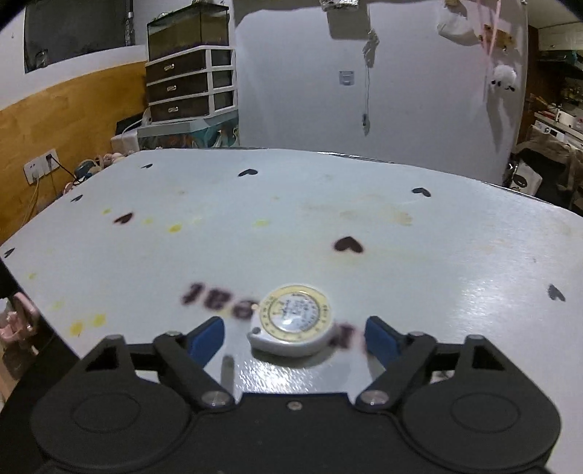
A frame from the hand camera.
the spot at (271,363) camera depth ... 15.6 cm
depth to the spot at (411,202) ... 31.0 cm
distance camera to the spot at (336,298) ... 19.6 cm
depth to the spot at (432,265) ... 22.0 cm
